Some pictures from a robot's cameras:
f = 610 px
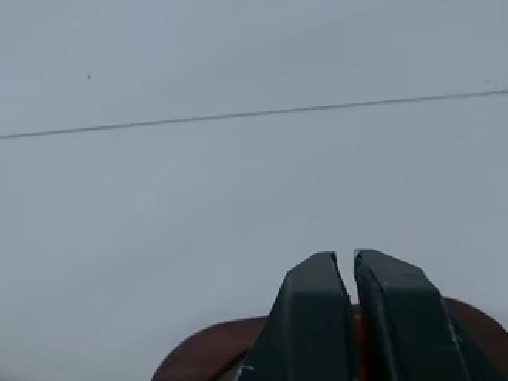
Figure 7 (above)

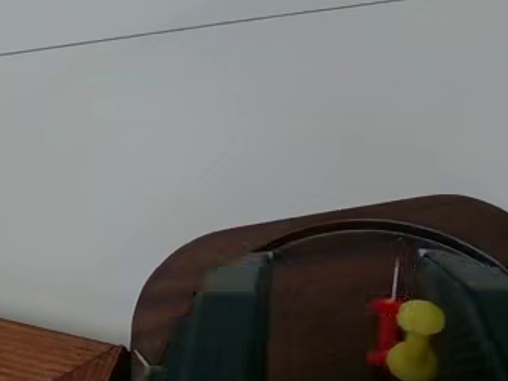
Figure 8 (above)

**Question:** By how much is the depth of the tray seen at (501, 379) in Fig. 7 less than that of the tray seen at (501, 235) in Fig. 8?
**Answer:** 7.4 centimetres

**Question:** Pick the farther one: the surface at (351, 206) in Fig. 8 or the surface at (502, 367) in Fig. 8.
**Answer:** the surface at (351, 206) in Fig. 8

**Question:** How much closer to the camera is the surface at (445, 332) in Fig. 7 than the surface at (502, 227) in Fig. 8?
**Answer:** 7.1 centimetres

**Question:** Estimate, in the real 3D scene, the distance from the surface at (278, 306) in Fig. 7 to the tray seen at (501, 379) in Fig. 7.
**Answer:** roughly 2.9 centimetres

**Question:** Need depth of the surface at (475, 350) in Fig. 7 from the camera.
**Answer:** roughly 6.9 centimetres

